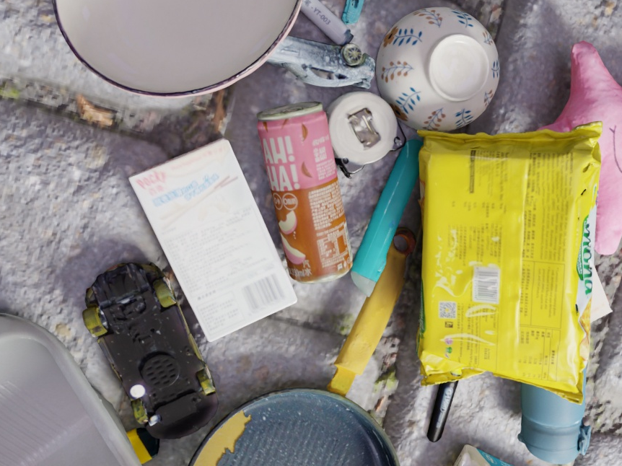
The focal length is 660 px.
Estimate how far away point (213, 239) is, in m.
0.550
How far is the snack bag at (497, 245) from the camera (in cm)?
57.6
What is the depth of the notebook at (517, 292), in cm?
66.1
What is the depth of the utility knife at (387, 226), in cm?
60.1
